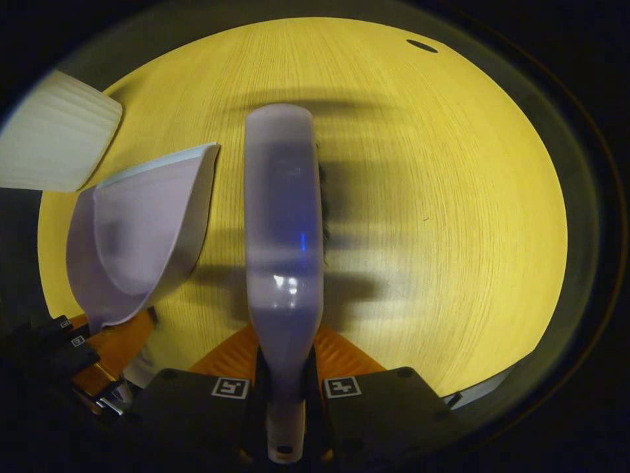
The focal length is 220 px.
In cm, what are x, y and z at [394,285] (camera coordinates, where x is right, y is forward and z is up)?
(5.7, 13.8, -3.8)

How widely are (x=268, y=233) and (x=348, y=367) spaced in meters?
0.072

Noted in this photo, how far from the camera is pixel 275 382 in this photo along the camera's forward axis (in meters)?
0.077

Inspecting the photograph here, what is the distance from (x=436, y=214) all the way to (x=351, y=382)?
132 millimetres

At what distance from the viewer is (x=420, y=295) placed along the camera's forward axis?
138mm

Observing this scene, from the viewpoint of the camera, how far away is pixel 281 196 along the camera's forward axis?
0.081 meters

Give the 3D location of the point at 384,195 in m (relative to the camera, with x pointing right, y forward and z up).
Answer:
(0.048, 0.136, 0.031)

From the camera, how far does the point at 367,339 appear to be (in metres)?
0.141

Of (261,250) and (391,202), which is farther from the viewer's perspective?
(391,202)

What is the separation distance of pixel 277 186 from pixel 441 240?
12.5 cm

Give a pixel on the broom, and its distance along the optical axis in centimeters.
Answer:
(283, 210), 8.1 centimeters

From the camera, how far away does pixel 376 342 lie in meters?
0.140

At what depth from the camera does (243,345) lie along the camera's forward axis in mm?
86

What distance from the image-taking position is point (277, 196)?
0.263ft

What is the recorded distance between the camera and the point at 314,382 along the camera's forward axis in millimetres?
62

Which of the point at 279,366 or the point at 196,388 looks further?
the point at 279,366

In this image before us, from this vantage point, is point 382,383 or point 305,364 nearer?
point 382,383

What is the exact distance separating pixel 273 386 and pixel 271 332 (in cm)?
3.8
